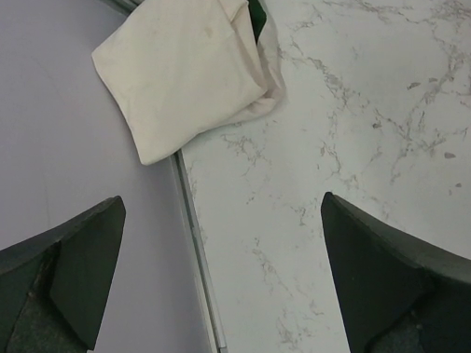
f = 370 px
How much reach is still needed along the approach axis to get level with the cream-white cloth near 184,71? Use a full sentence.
The fingertips would draw level with the cream-white cloth near 184,71 after a forward move of 13.9 in.

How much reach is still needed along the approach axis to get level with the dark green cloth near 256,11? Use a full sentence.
The fingertips would draw level with the dark green cloth near 256,11 after a forward move of 16.4 in.

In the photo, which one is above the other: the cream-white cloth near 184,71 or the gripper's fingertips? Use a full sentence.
In the photo, the cream-white cloth near 184,71 is above the gripper's fingertips.

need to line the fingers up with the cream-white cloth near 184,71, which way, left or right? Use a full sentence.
Relative to the gripper, the cream-white cloth near 184,71 is on the left.

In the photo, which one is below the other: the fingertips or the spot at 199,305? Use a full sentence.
In the photo, the spot at 199,305 is below the fingertips.

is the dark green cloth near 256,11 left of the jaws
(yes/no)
no

